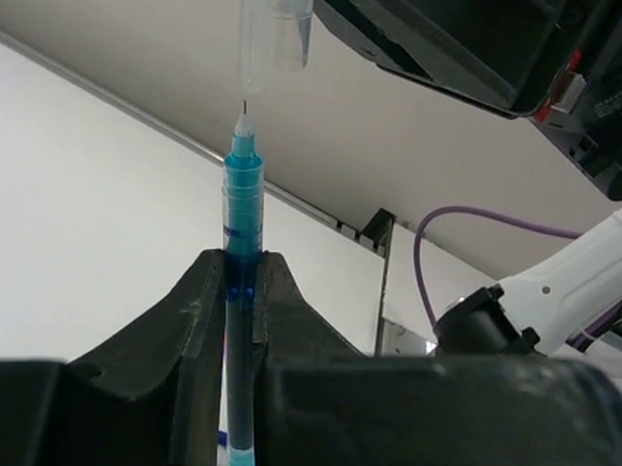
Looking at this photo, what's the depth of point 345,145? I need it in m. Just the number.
0.82
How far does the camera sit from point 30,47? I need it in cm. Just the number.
81
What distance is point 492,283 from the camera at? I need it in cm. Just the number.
88
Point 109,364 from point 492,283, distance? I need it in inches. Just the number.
34
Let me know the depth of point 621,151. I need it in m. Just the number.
0.26
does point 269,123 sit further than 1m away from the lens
no
